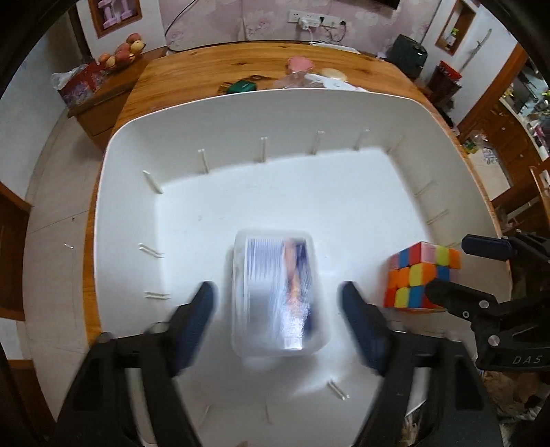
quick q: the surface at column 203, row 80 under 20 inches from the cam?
yes
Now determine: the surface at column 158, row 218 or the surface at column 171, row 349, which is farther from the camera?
surface at column 158, row 218
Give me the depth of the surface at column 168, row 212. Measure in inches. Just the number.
7.2
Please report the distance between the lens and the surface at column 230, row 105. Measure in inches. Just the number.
5.3
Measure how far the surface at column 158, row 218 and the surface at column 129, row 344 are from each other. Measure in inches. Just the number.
5.6
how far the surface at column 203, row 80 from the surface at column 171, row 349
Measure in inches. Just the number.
14.4
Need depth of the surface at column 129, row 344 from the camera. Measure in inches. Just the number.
2.4
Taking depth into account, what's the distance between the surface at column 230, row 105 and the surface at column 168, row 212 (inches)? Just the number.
4.5
